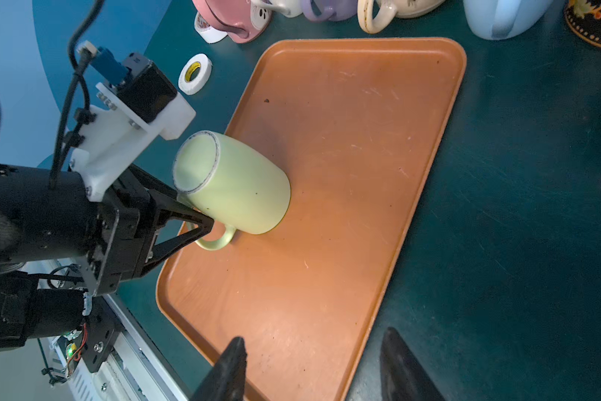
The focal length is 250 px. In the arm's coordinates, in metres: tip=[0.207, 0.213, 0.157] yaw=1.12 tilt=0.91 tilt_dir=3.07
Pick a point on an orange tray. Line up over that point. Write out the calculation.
Orange tray: pixel (344, 109)
Where the gripper would land: (372, 329)
Offset right in the image ≈ -0.011 m
Offset up in the image ≈ 0.219 m
Image right, in the arm's axes = (cos(yaw), sin(yaw)) = (cos(1.12), sin(1.12)) = (0.436, 0.900)
Image up, in the arm's axes = (-sin(yaw), cos(yaw)) = (-0.900, 0.436)
Move = offset right × image right + offset up × image up = -0.011 × (0.436, 0.900) + 0.219 × (-0.900, 0.436) = (-0.202, 0.086) m
Goal = tip + move = (0.207, 0.213) + (-0.202, 0.086) = (0.005, 0.299) m
Distance to move = √((-0.202)² + 0.086²) = 0.220 m
Lined up before moving (within 0.02 m)? 0.220 ≥ 0.02, so no
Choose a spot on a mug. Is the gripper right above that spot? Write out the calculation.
Mug: pixel (230, 182)
Where the gripper would land: (372, 329)
Offset right in the image ≈ -0.101 m
Offset up in the image ≈ 0.114 m
Image right, in the arm's axes = (cos(yaw), sin(yaw)) = (cos(1.12), sin(1.12)) = (0.436, 0.900)
Image up, in the arm's axes = (-sin(yaw), cos(yaw)) = (-0.900, 0.436)
Move = offset right × image right + offset up × image up = -0.101 × (0.436, 0.900) + 0.114 × (-0.900, 0.436) = (-0.147, -0.041) m
Goal = tip + move = (0.207, 0.213) + (-0.147, -0.041) = (0.060, 0.172) m
Distance to move = √((-0.147)² + (-0.041)²) = 0.153 m
Lined up (within 0.02 m)? 0.153 ≥ 0.02, so no
